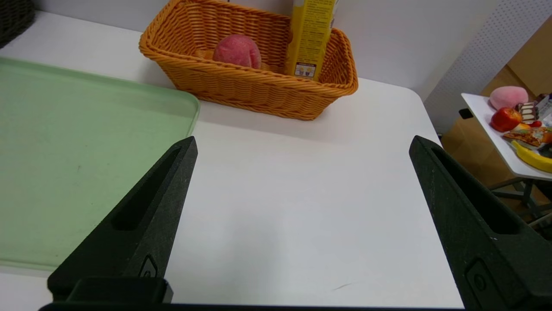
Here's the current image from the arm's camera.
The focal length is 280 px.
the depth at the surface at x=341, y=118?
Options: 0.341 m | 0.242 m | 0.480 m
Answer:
0.480 m
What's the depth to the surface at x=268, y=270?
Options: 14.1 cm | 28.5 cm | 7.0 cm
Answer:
28.5 cm
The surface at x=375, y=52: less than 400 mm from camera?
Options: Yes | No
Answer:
No
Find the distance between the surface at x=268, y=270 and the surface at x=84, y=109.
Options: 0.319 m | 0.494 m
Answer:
0.319 m
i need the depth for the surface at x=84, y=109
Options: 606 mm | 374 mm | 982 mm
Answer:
374 mm
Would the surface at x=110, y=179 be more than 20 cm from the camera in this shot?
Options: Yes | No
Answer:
Yes
